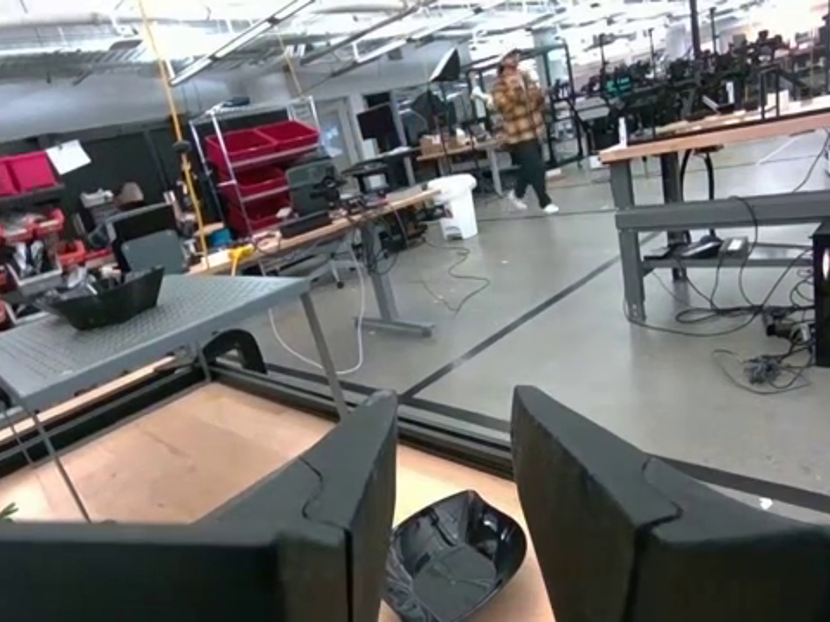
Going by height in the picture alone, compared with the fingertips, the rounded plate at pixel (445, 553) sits lower.
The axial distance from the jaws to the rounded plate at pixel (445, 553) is 15.3 centimeters.
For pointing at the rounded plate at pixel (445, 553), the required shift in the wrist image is down.
